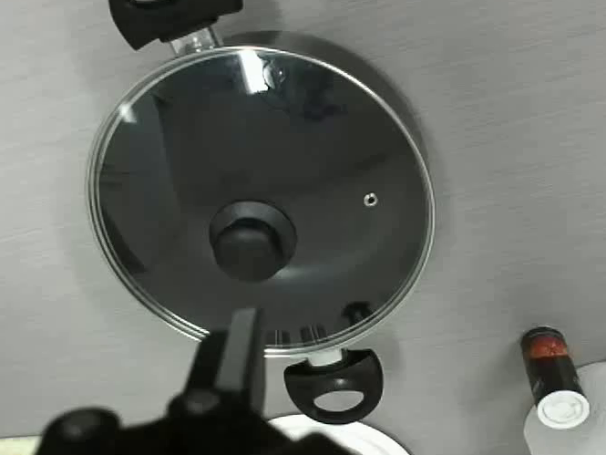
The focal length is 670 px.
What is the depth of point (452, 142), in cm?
54.7
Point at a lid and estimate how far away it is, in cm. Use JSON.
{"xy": [260, 191], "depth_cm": 46.6}
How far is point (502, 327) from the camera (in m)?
0.63
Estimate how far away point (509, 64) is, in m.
0.51
